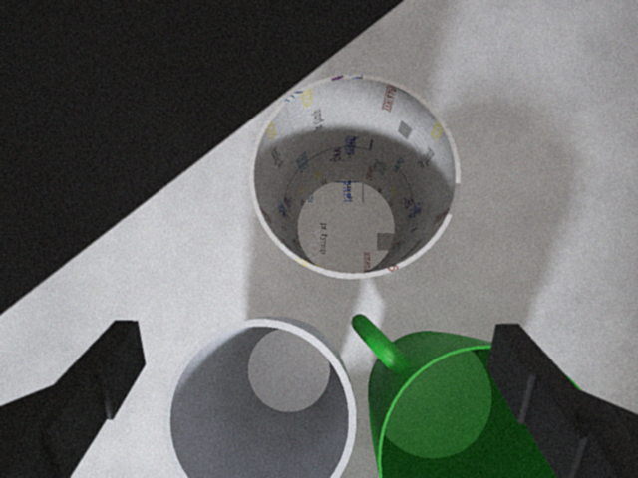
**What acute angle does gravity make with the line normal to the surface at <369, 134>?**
Around 88°.

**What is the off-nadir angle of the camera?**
Around 8°.

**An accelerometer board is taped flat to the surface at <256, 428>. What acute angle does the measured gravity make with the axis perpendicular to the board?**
Around 82°.

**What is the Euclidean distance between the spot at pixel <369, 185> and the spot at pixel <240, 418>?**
Around 6.9 inches.

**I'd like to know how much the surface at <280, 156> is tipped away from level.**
Around 88°.

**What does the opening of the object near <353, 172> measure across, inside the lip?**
Around 3.1 inches.

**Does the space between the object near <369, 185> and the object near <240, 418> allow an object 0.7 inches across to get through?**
Yes.

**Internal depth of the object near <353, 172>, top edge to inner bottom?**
Around 5.3 inches.

